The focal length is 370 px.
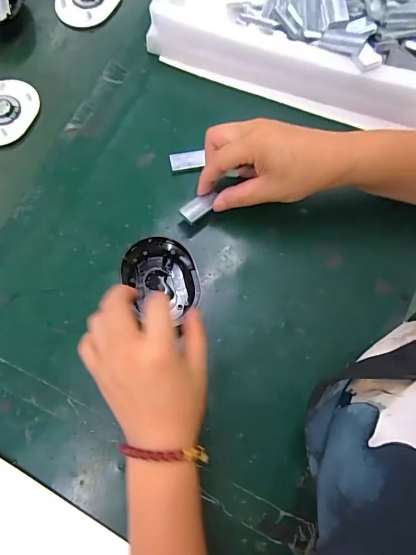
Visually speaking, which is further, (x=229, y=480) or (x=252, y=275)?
(x=252, y=275)

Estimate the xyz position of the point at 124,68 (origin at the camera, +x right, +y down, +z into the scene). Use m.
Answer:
(-0.103, -0.226, 0.474)

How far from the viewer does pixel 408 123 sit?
47.2 cm

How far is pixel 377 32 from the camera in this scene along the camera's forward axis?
0.46m

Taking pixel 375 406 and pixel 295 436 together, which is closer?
pixel 375 406

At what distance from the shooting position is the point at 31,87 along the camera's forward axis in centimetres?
45.3

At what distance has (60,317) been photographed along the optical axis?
0.35m

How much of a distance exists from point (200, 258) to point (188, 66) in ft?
0.78

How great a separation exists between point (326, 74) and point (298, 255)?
7.63 inches

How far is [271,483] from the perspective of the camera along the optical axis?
0.31m

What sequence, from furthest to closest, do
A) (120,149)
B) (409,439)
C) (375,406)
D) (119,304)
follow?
(120,149) → (119,304) → (375,406) → (409,439)

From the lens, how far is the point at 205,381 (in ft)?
0.91

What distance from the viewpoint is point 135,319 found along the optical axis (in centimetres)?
26.8

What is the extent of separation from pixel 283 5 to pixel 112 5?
204mm

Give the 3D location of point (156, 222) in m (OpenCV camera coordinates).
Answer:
(-0.059, -0.048, 0.405)

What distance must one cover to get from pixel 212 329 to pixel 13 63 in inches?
15.57

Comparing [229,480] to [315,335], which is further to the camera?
[315,335]

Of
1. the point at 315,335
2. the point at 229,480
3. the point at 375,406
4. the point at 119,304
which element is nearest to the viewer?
the point at 375,406

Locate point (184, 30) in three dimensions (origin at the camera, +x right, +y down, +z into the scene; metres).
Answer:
(-0.032, -0.248, 0.457)

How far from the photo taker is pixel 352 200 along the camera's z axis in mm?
431

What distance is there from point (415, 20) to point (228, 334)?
1.227 ft

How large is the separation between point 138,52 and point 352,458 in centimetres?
48.0

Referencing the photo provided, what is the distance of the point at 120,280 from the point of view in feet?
1.16
